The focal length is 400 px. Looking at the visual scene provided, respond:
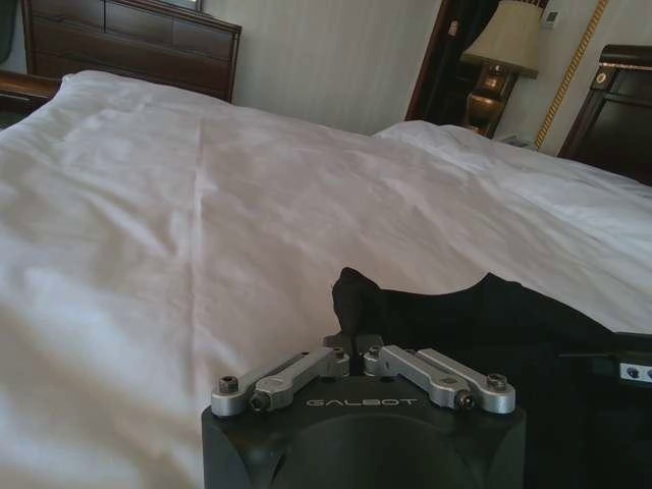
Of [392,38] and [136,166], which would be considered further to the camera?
[392,38]

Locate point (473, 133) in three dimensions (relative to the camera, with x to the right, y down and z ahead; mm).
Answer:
(595, -474, 1629)

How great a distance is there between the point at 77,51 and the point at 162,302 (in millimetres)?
2642

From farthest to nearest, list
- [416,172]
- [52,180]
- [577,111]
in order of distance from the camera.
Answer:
[577,111] → [416,172] → [52,180]

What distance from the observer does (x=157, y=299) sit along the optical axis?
0.317m

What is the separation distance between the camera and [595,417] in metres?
0.239

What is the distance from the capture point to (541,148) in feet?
7.159

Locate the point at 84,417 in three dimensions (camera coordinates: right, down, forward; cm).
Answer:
(-13.4, 9.2, 21.9)

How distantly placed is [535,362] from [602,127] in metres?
2.054

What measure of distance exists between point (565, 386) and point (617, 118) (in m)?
2.038

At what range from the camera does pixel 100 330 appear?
27.9cm

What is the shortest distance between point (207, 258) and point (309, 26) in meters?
3.132

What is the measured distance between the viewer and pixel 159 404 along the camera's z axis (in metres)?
0.237

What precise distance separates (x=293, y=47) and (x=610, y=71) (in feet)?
6.946

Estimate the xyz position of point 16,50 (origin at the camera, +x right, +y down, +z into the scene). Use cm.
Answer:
(-193.5, -124.8, 249.1)

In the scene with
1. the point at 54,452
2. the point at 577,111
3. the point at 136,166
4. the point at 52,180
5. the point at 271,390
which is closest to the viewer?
the point at 271,390

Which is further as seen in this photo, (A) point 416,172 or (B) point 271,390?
(A) point 416,172

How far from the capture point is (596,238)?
80.1cm

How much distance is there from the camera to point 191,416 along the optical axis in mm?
234

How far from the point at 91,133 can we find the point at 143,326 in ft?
1.776

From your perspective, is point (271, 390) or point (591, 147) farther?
point (591, 147)

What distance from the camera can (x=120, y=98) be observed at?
953 millimetres

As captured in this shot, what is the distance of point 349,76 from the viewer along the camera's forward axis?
3.272 meters
